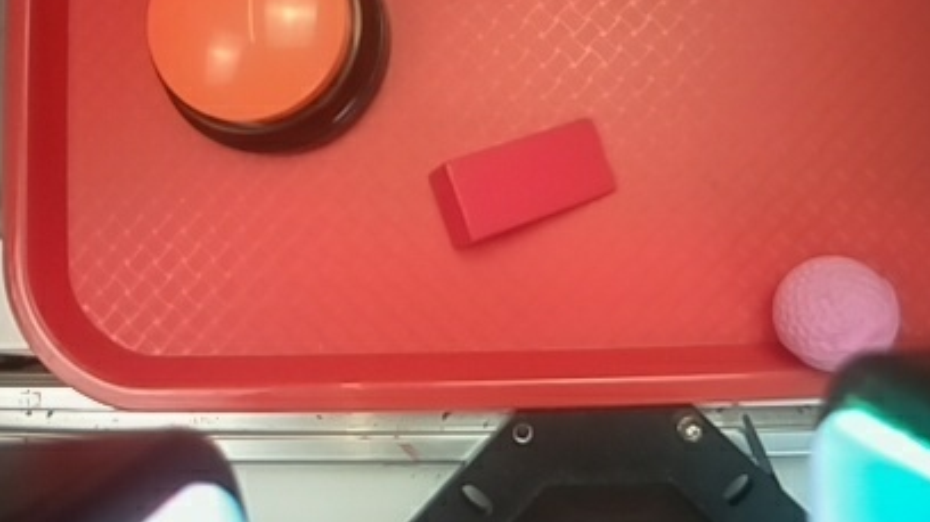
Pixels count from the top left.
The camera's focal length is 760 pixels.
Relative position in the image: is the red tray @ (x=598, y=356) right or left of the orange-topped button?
right
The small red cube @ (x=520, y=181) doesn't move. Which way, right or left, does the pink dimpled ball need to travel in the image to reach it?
left
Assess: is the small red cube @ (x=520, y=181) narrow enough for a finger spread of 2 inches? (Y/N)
Y
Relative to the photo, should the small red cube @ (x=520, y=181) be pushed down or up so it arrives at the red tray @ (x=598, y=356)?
down
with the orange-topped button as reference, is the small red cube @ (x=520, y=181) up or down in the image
down
